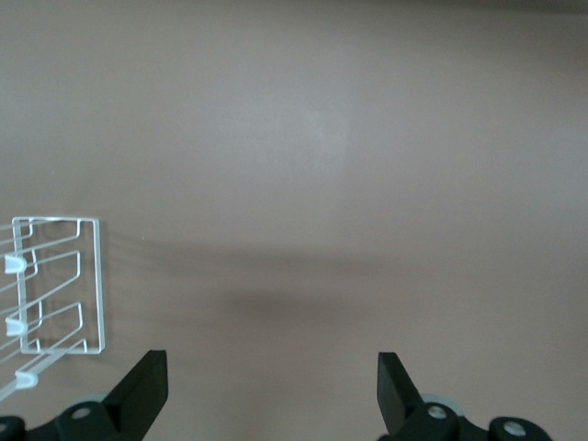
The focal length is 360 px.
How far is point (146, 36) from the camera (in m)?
0.544
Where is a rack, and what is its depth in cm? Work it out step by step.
Position in the image: (51, 308)
Edges: (52, 217), (52, 364)
Size in the image = 364 - 217 = 147 px
Actual size ≈ 23.9 cm
Depth = focal length * actual size / size in the image = 360 * 23.9 / 147 = 58.5 cm
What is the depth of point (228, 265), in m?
0.591
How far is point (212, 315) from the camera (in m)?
0.601
